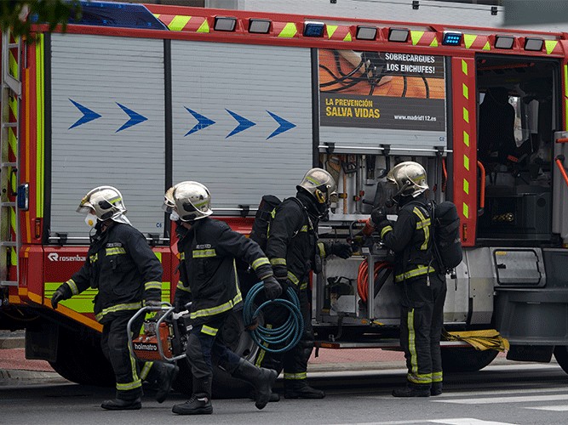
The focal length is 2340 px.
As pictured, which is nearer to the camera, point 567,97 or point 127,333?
point 127,333

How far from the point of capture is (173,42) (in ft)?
60.0

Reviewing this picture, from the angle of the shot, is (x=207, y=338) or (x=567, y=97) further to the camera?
(x=567, y=97)

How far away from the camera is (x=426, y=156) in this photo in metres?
20.1

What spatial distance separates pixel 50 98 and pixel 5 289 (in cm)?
174

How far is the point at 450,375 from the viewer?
951 inches

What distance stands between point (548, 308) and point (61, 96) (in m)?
5.15

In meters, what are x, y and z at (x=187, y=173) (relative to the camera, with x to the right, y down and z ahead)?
(-0.75, -0.30, 18.27)

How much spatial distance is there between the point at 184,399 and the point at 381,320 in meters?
1.75

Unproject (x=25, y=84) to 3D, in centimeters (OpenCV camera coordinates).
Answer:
(-192, -96, 1744)

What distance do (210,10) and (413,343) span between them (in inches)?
123

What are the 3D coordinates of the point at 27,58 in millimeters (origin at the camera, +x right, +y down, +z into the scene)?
(-1903, -1148, 17382)

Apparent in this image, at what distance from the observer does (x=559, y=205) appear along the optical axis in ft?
69.2

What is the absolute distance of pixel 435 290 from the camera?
62.2 ft

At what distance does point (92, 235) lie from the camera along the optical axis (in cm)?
1711

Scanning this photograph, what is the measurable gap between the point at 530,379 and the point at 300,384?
18.0 ft

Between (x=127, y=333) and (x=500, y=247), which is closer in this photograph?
(x=127, y=333)

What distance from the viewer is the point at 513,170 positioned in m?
21.9

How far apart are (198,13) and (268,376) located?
3303mm

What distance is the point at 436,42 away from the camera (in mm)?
20089

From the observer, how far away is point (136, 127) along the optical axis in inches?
709
